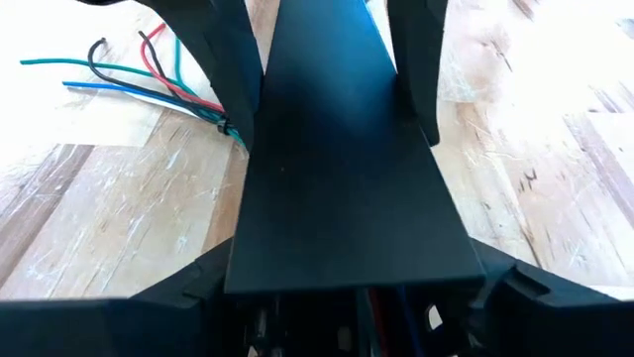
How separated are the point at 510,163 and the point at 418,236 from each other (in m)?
0.11

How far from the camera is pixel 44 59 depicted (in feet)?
0.63

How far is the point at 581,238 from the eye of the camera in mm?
127

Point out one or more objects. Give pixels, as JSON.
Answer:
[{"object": "cables", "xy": [172, 97]}]

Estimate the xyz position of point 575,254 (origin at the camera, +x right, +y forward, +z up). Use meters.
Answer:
(0.099, 0.123, -0.028)

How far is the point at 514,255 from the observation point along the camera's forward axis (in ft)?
0.40

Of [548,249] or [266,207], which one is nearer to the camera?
[266,207]

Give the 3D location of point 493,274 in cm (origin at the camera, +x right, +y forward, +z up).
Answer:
(3.8, 6.9, -2.0)

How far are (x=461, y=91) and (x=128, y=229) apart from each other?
18.0 centimetres

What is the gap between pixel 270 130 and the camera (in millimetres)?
95

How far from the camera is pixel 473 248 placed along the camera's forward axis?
0.07 metres

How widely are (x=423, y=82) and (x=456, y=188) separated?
0.06 m

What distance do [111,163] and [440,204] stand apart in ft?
0.47

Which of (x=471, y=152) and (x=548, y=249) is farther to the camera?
(x=471, y=152)

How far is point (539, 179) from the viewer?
0.14m

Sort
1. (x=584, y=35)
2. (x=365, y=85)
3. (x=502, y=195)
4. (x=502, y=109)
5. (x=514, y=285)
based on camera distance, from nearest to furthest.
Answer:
1. (x=514, y=285)
2. (x=365, y=85)
3. (x=502, y=195)
4. (x=502, y=109)
5. (x=584, y=35)

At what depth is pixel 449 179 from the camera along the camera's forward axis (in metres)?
0.14

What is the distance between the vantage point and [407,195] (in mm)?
77
